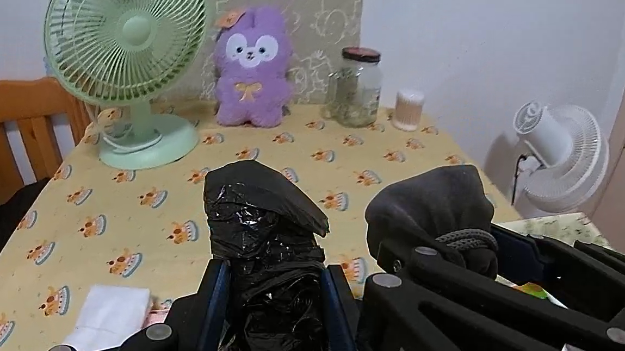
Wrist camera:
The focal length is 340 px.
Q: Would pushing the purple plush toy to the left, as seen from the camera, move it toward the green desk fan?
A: yes
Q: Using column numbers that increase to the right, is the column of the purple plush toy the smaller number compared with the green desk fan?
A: no
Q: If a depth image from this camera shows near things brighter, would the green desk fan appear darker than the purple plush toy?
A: no
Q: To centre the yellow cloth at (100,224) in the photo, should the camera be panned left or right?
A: left
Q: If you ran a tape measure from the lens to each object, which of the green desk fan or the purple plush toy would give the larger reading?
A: the purple plush toy
